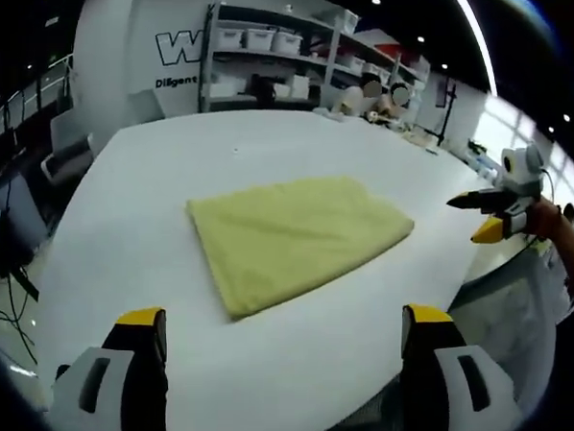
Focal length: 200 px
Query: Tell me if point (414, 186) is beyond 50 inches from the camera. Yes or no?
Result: no
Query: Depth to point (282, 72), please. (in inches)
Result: 96.5 inches
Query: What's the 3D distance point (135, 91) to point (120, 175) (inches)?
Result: 87.3 inches
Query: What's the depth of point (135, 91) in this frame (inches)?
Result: 60.7 inches
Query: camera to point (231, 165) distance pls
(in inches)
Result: 18.1 inches
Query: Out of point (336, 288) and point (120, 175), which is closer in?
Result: point (336, 288)
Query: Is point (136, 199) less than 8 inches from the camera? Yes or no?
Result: no
